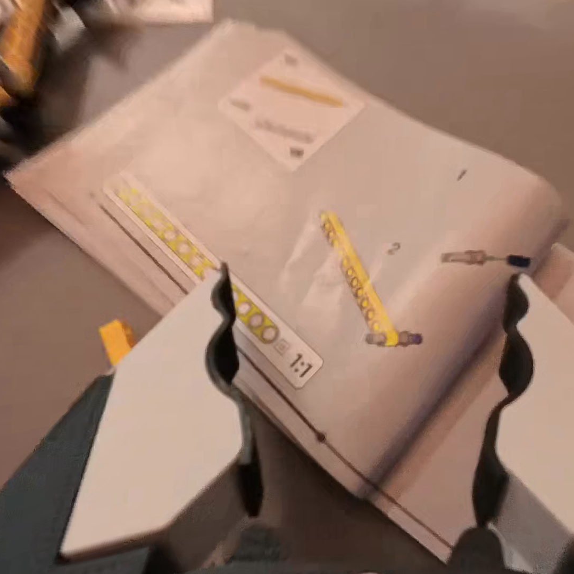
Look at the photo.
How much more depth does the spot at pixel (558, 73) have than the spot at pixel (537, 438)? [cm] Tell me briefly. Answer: Around 12.4 cm, I think.
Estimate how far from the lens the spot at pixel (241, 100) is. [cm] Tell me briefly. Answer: I'd estimate 21.4 cm.
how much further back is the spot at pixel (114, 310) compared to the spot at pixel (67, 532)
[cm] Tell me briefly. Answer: Roughly 12.3 cm farther from the camera.
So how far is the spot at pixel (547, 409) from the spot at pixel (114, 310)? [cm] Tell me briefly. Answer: 16.5 cm
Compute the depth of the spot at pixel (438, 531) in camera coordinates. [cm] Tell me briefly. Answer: I'd estimate 13.9 cm.
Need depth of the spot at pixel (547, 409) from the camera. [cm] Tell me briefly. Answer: It's roughly 7.1 cm from the lens.
